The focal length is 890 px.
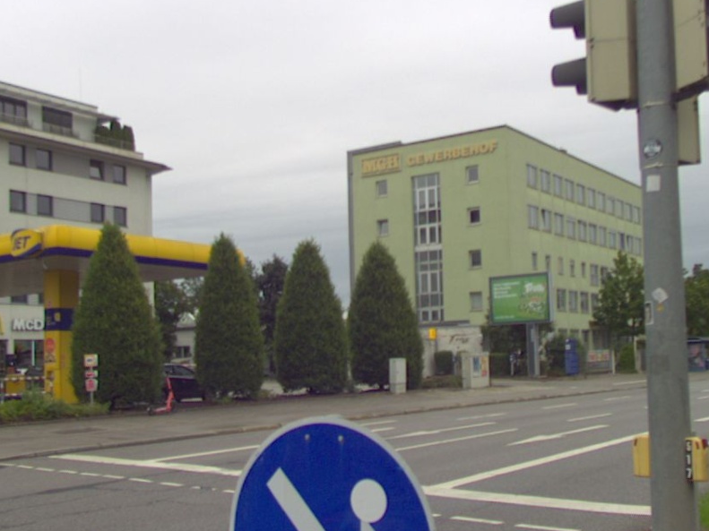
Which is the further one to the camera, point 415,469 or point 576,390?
point 576,390

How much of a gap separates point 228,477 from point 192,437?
796 cm

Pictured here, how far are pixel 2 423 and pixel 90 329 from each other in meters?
4.22

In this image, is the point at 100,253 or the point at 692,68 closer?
the point at 692,68

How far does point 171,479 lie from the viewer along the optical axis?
12.4m

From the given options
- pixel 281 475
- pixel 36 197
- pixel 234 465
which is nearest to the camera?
pixel 281 475

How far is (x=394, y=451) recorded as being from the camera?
1542 centimetres

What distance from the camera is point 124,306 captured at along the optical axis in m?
25.1

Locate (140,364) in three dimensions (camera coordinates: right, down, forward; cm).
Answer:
(-609, 273, 2487)

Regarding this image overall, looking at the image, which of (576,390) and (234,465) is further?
(576,390)

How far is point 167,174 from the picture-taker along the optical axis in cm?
6324

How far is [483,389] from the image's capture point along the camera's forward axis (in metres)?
41.8

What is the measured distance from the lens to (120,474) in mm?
13032

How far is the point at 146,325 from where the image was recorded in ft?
83.3

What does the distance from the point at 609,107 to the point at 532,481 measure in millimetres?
7224

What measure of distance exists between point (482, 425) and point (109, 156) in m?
43.9

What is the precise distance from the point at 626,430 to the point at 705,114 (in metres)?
15.3

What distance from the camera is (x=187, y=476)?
40.8 feet

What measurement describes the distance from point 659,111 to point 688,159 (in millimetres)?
251

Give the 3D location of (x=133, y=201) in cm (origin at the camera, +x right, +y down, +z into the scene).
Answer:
(-1522, -420, 6077)

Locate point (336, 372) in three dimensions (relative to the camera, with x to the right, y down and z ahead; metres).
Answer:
(-0.71, 3.91, 33.08)

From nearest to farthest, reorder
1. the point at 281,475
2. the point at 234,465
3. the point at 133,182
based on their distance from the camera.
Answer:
the point at 281,475
the point at 234,465
the point at 133,182

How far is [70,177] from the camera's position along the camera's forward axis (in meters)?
56.5
